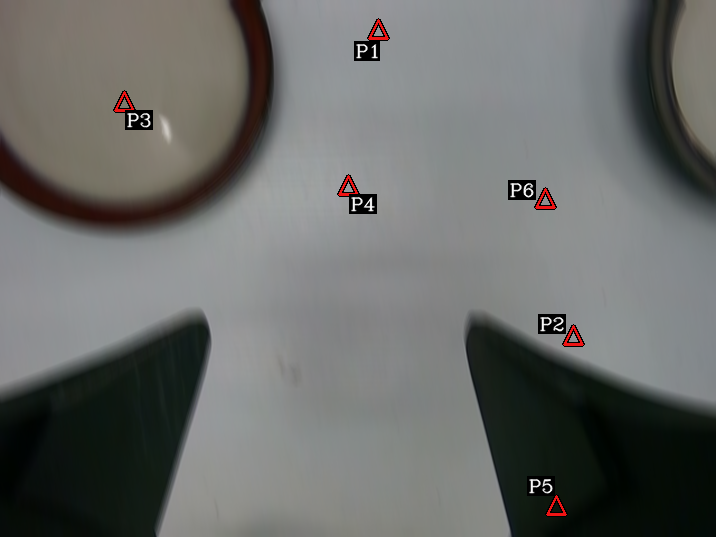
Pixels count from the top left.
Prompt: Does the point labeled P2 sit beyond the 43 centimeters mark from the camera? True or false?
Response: false

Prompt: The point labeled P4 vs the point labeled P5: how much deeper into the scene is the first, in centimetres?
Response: 21.4 centimeters

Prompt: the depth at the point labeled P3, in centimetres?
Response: 28.0 centimeters

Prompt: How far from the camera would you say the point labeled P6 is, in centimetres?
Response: 30.8 centimeters

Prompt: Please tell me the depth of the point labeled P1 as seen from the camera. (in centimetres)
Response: 29.1 centimeters

